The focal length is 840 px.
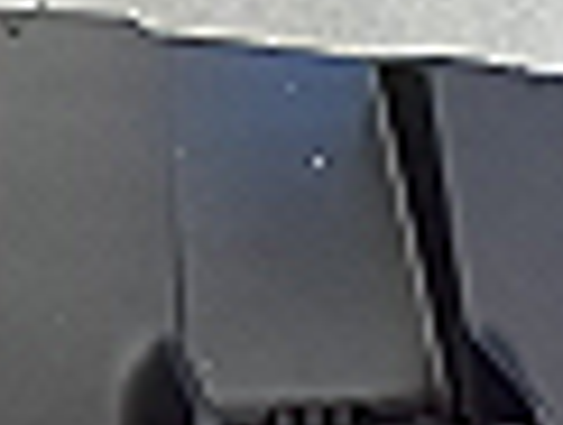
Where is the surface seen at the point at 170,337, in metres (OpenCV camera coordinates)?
(-0.060, 0.067, 0.451)

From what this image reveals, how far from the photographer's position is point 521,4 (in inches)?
40.68

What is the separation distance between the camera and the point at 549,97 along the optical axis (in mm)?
635

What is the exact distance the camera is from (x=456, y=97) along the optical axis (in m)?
0.596

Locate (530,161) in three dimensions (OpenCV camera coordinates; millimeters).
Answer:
(172, -37, 613)

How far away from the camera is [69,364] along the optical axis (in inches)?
16.74

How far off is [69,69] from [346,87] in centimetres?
22.2

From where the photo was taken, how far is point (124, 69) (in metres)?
0.478

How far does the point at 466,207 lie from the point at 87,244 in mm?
262

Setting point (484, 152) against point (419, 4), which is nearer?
point (484, 152)

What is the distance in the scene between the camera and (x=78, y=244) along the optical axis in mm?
442

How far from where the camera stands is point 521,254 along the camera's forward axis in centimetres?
58.9

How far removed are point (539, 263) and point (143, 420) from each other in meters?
0.304

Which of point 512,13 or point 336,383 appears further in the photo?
point 512,13

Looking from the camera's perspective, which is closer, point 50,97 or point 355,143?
point 50,97

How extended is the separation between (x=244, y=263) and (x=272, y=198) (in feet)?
0.170

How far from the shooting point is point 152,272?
1.498 feet

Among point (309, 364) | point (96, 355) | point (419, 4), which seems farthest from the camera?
point (419, 4)

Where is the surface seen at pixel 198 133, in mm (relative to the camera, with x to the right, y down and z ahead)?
(-54, -51, 535)

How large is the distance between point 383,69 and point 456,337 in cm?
19.7

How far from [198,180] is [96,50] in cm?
10.4

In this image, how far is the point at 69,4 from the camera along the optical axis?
0.785m

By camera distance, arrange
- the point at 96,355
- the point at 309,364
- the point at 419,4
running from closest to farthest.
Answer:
the point at 96,355 → the point at 309,364 → the point at 419,4
